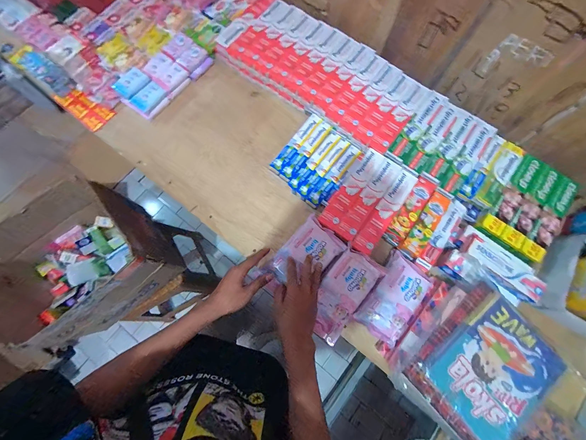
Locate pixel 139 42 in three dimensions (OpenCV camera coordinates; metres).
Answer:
(-0.414, -0.477, 0.713)

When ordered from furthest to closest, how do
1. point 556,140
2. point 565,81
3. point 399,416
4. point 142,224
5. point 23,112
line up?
point 23,112 → point 399,416 → point 142,224 → point 556,140 → point 565,81

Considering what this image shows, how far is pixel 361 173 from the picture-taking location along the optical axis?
619mm

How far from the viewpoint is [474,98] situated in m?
0.653

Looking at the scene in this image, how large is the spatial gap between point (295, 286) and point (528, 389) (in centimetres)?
44.2

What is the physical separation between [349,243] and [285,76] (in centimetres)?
45.7

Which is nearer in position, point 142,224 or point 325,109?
point 325,109

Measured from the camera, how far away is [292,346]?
1.499ft

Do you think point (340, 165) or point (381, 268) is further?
point (340, 165)

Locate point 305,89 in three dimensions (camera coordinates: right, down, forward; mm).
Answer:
(33, -333, 677)

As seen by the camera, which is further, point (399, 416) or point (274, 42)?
point (399, 416)

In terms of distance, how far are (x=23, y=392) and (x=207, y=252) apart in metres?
1.064

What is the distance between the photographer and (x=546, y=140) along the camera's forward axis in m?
0.638

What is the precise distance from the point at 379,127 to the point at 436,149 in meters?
0.145

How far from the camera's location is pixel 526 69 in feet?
1.798

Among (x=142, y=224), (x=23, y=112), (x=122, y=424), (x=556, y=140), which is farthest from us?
(x=23, y=112)

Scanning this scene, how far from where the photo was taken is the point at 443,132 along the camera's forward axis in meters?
0.647

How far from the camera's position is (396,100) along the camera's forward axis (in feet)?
2.197

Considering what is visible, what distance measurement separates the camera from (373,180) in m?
0.619

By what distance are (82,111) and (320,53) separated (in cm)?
65.6

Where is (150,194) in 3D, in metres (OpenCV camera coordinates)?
(-0.790, -0.138, 1.466)

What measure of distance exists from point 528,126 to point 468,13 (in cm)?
29.8

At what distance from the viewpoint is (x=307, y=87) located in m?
0.678
